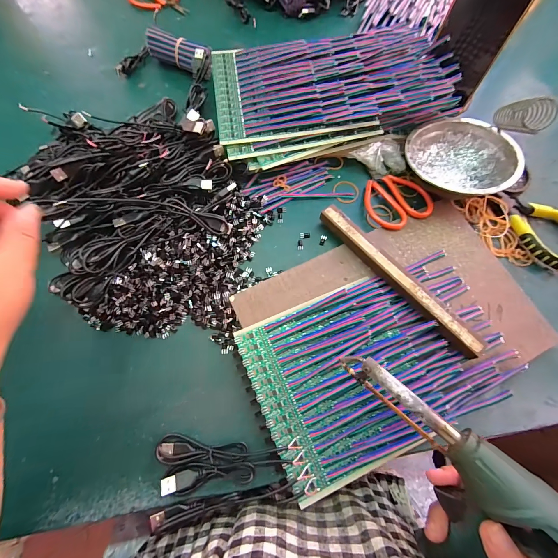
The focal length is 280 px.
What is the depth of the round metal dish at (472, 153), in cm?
35.3
